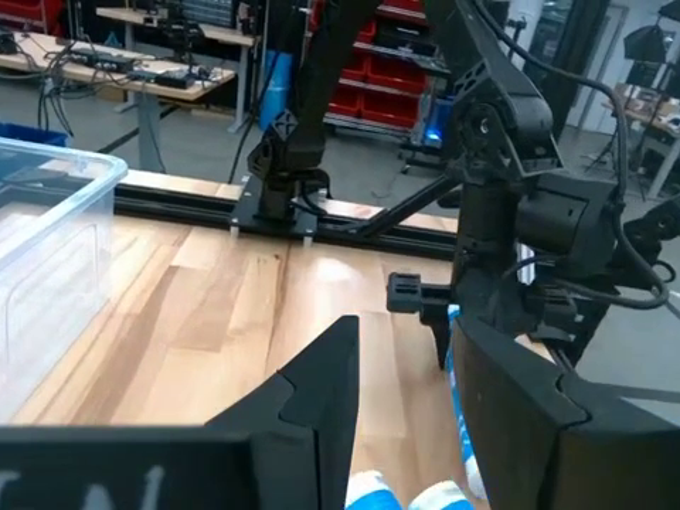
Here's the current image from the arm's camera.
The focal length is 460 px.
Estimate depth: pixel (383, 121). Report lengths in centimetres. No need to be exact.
417 cm.
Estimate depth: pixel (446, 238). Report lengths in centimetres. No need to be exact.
75 cm.
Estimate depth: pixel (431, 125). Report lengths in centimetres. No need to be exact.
398 cm.
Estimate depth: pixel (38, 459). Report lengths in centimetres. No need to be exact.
4 cm.
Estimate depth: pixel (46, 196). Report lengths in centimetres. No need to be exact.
48 cm.
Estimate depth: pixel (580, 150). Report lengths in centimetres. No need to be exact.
495 cm.
